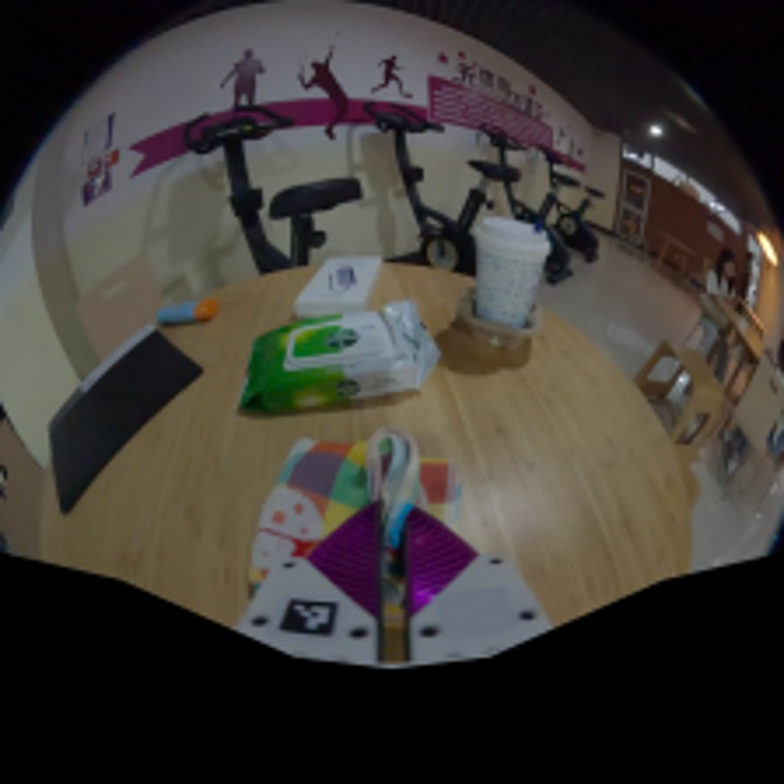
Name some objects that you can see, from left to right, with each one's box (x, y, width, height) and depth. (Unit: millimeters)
1. blue and orange tube: [158, 298, 62, 28]; 444 mm
2. green wet wipes pack: [238, 301, 203, 112]; 300 mm
3. white box: [294, 256, 88, 62]; 453 mm
4. black exercise bike: [364, 102, 154, 174]; 1748 mm
5. cardboard cup holder: [455, 290, 87, 70]; 353 mm
6. white paper cup: [476, 217, 74, 112]; 286 mm
7. black exercise bike: [480, 122, 101, 162]; 2429 mm
8. black exercise bike: [556, 186, 50, 76]; 3019 mm

